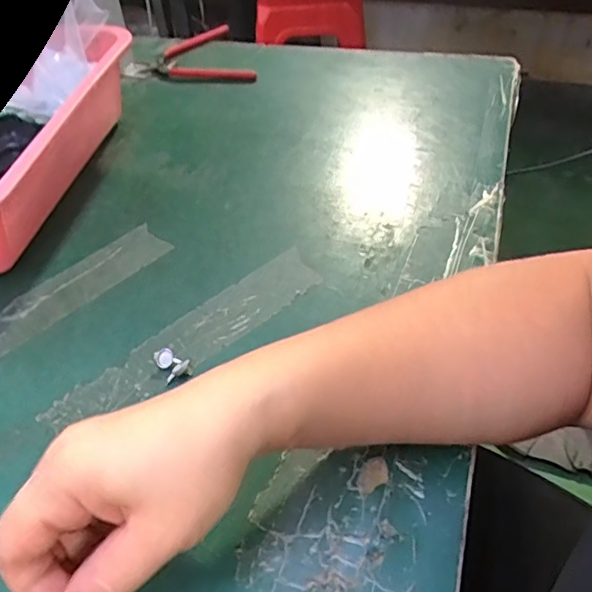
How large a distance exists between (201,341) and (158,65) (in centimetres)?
40.0

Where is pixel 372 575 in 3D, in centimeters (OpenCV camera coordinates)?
(3.5, 13.0, 26.3)

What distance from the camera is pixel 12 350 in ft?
1.232

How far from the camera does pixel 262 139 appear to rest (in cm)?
52.9

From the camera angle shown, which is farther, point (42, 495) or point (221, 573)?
point (221, 573)

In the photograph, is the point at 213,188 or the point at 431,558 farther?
the point at 213,188

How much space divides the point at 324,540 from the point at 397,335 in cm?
10.6

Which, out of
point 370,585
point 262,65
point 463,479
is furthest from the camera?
point 262,65

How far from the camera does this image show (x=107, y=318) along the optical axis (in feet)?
1.279

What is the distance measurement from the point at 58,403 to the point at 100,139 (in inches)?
11.45

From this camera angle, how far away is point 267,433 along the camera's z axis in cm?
23.6

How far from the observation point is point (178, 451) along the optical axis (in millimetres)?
221

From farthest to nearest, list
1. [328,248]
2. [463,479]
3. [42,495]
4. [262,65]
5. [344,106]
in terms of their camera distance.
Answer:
[262,65], [344,106], [328,248], [463,479], [42,495]

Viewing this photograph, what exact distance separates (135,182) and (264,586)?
353mm

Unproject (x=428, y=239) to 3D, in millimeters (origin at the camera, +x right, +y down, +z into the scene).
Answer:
(99, -42, 423)

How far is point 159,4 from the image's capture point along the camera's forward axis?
5.090 ft

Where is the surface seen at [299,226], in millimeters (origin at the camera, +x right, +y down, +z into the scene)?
(3, -54, 442)

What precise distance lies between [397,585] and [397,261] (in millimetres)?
215

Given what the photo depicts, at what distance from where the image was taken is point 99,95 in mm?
513

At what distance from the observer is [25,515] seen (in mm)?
212

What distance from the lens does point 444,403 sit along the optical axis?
26.5 cm

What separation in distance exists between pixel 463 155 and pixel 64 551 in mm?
422

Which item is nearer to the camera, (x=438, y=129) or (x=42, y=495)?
(x=42, y=495)
